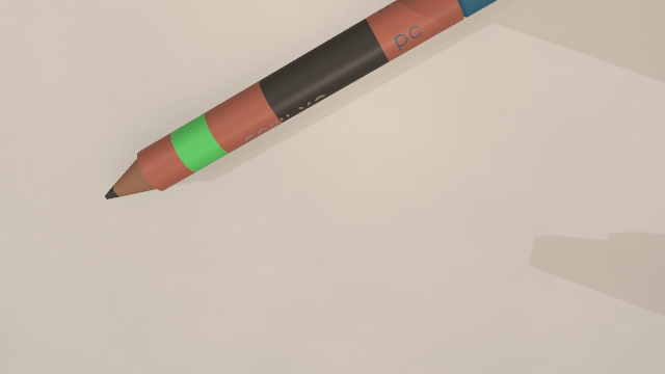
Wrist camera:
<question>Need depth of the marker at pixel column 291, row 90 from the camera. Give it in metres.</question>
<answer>0.16 metres</answer>
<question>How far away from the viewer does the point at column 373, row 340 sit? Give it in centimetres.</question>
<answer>22 centimetres</answer>
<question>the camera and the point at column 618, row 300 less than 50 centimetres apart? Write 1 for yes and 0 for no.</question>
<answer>1</answer>
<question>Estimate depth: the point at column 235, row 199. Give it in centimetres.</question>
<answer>19 centimetres</answer>
